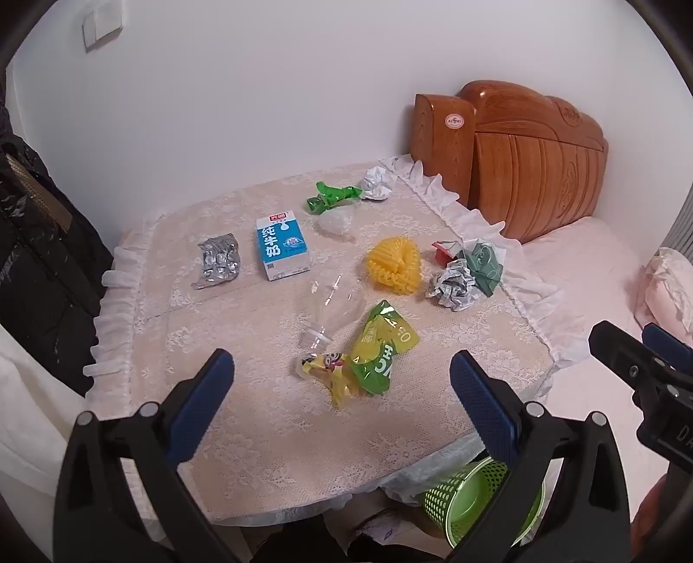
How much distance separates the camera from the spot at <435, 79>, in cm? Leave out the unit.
49.6
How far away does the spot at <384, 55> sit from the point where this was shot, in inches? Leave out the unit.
16.9
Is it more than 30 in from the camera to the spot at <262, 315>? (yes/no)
no
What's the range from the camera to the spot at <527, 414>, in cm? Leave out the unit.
6.1
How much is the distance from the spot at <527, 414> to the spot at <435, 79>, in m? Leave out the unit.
0.726
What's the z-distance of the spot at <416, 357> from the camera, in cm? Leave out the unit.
29.4
